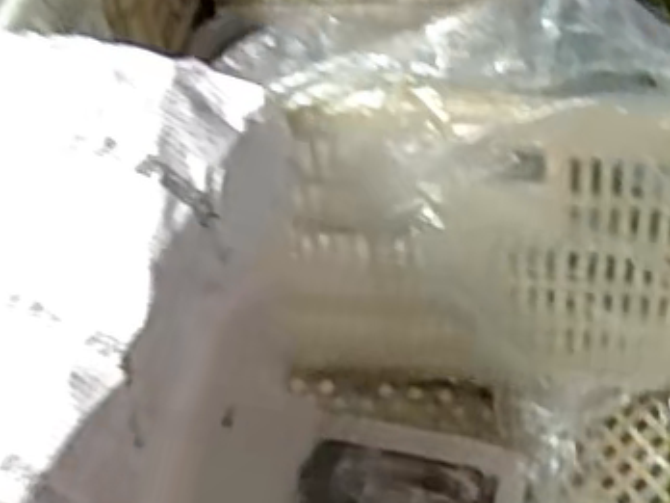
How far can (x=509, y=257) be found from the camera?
2.395ft

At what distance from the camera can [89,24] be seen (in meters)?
1.203

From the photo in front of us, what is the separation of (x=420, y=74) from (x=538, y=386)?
0.332 m

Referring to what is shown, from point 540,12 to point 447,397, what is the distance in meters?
0.375

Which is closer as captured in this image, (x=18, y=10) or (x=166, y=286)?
(x=166, y=286)

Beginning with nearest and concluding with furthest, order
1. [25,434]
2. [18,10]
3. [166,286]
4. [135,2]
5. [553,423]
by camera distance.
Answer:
[25,434], [166,286], [553,423], [18,10], [135,2]

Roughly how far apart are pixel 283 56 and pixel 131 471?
0.243 m

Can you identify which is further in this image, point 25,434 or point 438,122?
point 438,122

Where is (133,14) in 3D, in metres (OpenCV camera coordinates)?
(-0.239, -0.286, 1.343)

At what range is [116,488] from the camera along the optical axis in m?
0.578

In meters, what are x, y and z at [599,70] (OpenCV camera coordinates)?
(0.145, -0.099, 0.584)

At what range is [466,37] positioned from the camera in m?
0.594

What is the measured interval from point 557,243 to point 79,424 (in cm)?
32.2

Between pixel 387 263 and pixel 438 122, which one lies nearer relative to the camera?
pixel 438 122

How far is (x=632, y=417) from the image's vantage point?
828mm

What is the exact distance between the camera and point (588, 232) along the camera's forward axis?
0.690 meters

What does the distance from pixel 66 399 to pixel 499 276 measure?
324 millimetres

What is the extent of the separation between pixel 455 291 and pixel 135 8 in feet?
2.402

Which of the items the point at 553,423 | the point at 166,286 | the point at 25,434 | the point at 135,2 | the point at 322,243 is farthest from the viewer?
the point at 135,2

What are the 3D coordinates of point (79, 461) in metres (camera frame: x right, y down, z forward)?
(-0.115, 0.095, 0.537)

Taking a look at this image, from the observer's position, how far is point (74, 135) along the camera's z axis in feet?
2.089

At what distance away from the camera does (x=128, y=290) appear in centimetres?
56.4

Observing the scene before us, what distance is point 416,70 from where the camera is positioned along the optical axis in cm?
59.2
